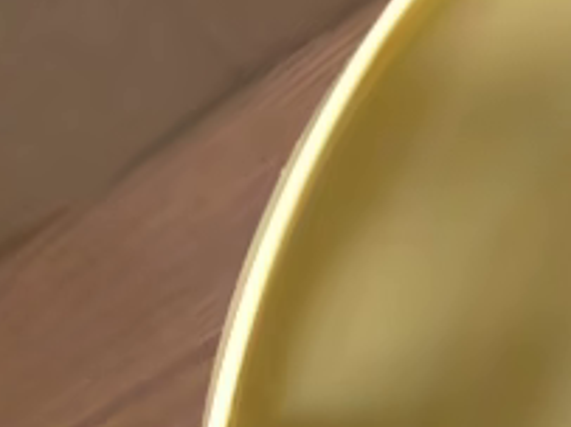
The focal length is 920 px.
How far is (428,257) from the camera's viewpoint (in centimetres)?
11.5

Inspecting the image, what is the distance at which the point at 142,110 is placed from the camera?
1.866 feet

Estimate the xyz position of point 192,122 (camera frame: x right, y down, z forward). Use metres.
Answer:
(-0.061, -0.059, 0.586)

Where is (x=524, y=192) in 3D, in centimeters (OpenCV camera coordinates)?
(3.1, -0.3, 12.2)

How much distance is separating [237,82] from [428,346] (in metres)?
0.474

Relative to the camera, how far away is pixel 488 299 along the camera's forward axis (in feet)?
0.397

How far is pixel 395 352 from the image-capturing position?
114 mm

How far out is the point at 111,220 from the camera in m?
0.574

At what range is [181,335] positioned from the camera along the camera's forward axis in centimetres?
49.2

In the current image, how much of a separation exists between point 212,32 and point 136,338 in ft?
0.613

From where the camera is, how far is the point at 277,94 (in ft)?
1.833

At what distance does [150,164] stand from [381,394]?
19.07 inches

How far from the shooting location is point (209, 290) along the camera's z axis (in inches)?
19.64

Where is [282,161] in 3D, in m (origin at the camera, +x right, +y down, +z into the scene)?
(-0.003, -0.030, 0.524)

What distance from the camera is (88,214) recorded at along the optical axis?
0.589 metres
